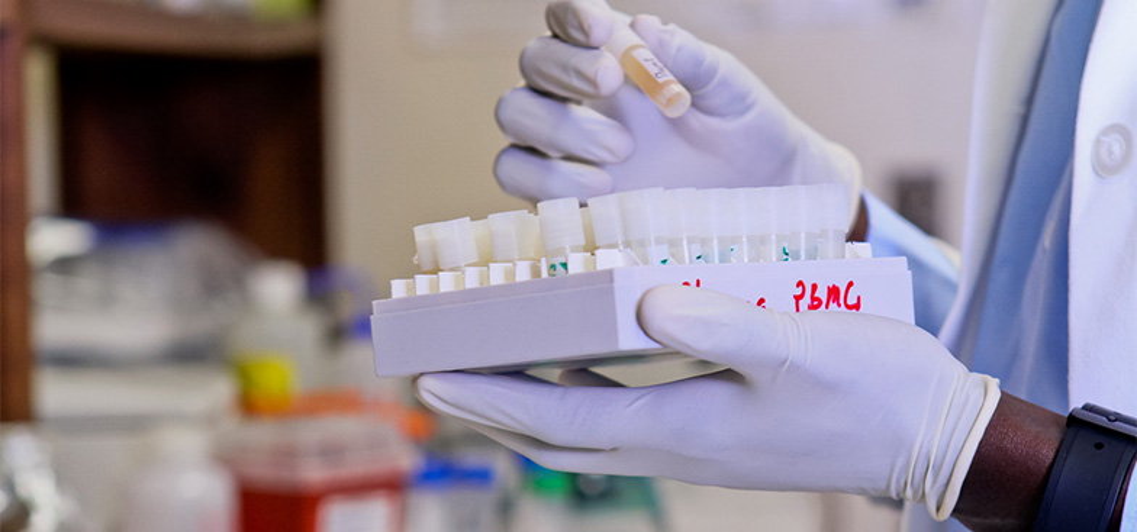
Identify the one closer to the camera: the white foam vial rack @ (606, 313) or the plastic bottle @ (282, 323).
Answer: The white foam vial rack
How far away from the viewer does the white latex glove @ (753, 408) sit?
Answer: 52.5 cm
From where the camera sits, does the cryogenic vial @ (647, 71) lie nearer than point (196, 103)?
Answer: Yes
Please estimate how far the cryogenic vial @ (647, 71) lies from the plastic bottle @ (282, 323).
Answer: 57.6 cm
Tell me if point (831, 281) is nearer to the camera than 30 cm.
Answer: No
